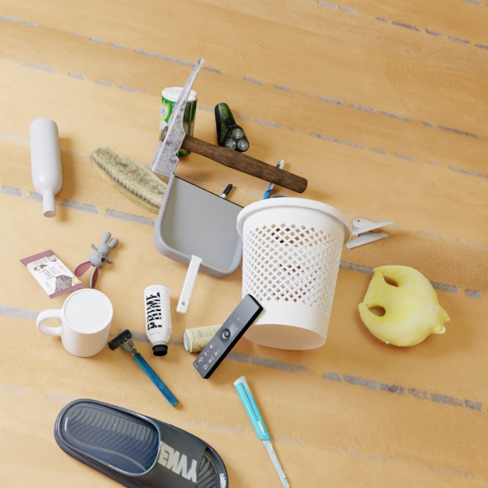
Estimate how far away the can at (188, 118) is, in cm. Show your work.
Edge pixels: (192, 89), (184, 158)
Physical size parallel to the image plane: about 13.1 cm
Size in the image = sqrt((192 - 184)^2 + (158 - 89)^2) = 69 px
Focal length: about 620 px
Distance = focal length * physical size / size in the image = 620 * 13.1 / 69 = 117.7 cm
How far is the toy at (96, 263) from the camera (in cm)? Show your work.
Edge pixels: (108, 231), (77, 277)
Physical size parallel to the image plane: about 9.2 cm
Size in the image = sqrt((108 - 77)^2 + (277 - 231)^2) = 55 px
Distance = focal length * physical size / size in the image = 620 * 9.2 / 55 = 103.7 cm
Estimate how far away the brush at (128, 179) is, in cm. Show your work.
Edge pixels: (90, 153), (162, 199)
Physical size parallel to the image plane: about 15.8 cm
Size in the image = sqrt((162 - 90)^2 + (199 - 153)^2) = 85 px
Distance = focal length * physical size / size in the image = 620 * 15.8 / 85 = 115.2 cm
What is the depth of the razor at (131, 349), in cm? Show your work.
Edge pixels: (121, 332), (172, 406)
Physical size parallel to the image plane: about 14.1 cm
Size in the image = sqrt((172 - 121)^2 + (406 - 332)^2) = 90 px
Distance = focal length * physical size / size in the image = 620 * 14.1 / 90 = 97.1 cm
